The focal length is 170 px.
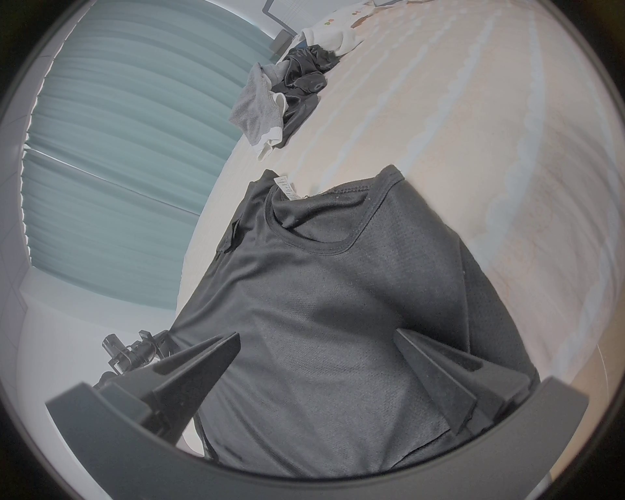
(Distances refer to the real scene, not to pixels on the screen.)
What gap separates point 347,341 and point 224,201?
58.9cm

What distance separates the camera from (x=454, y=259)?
0.230 feet

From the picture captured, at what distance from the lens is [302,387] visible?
11.3 centimetres

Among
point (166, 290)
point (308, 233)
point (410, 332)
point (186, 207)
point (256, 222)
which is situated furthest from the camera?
point (166, 290)

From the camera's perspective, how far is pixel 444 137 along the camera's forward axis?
9.0 cm

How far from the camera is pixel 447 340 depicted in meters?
0.065

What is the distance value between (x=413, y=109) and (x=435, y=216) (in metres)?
0.119

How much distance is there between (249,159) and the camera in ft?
1.530

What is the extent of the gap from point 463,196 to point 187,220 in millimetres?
1914

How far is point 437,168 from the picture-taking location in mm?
92

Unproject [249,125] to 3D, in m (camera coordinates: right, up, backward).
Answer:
(-0.148, 0.299, -0.333)

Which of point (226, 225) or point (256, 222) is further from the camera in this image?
point (226, 225)

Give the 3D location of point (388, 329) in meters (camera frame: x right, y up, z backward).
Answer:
(0.047, -0.048, -0.091)

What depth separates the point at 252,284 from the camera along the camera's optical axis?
0.203 metres

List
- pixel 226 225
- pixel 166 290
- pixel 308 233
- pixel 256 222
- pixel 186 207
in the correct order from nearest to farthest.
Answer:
pixel 308 233, pixel 256 222, pixel 226 225, pixel 186 207, pixel 166 290

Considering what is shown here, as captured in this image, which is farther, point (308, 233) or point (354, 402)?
point (308, 233)

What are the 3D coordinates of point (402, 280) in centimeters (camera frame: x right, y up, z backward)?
(5.3, -1.7, -9.0)

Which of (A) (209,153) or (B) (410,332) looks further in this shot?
(A) (209,153)

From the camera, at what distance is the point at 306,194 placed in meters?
0.190

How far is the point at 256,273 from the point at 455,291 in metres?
0.197

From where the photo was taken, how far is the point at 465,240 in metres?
0.072

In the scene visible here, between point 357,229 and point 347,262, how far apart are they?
0.082ft

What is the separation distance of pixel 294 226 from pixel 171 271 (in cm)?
229.1
